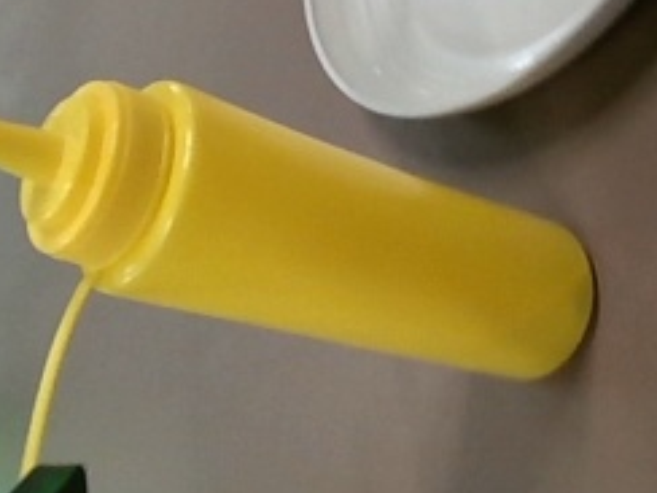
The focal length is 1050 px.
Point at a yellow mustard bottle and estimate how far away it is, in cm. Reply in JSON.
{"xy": [184, 200], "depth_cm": 20.5}
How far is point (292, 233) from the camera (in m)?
0.22
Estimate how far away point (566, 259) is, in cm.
28.7
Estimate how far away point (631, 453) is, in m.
0.27
